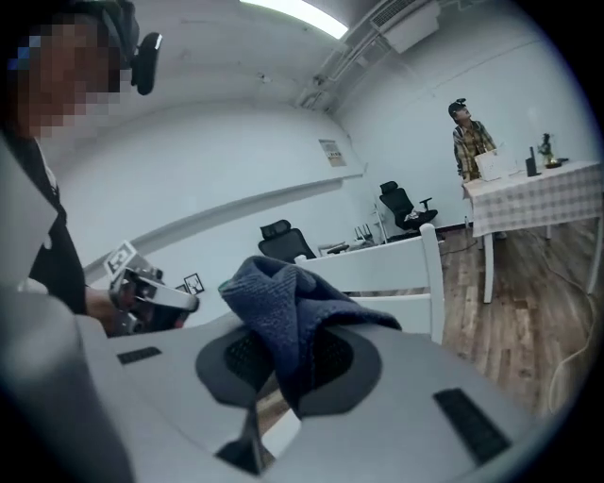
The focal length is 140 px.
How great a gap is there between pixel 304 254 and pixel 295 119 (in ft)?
7.150

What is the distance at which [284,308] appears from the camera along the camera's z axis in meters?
0.069

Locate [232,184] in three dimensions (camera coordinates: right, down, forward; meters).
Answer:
(-0.664, -0.602, 1.385)

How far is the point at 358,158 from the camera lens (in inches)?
97.57

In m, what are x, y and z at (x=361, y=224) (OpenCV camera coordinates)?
(1.186, -0.290, 2.403)

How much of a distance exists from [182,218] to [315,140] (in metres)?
2.201

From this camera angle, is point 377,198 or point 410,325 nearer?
point 410,325

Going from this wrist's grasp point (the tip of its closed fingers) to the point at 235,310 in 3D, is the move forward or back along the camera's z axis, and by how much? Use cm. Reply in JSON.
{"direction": "back", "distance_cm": 3.5}

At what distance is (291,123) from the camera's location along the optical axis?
1.860 metres

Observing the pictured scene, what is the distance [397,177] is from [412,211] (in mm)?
680

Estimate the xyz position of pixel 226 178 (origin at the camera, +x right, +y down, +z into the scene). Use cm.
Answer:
(-73.4, -66.3, 135.8)

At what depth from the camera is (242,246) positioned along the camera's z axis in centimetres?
150.4

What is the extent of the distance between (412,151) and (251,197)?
8.243 ft

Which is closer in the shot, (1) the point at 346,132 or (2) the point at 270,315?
(2) the point at 270,315

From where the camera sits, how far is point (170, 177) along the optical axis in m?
1.082

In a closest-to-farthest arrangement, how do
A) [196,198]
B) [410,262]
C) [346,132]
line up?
[410,262], [196,198], [346,132]

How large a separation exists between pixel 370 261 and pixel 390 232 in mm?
2826

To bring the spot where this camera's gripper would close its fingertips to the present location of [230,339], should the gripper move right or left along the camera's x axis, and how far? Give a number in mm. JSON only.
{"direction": "left", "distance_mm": 30}

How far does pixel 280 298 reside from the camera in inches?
2.77

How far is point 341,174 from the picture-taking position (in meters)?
2.186

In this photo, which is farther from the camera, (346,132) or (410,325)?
(346,132)

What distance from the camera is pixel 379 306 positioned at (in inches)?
10.86

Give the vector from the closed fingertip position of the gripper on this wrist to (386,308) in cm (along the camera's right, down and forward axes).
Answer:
(20.4, 9.2, 15.6)

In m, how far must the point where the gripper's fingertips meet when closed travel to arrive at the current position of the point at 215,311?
1.552

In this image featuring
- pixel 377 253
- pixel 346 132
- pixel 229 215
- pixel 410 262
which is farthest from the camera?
pixel 346 132

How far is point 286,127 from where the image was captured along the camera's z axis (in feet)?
5.921

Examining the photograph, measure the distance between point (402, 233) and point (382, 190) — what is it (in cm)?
89.9
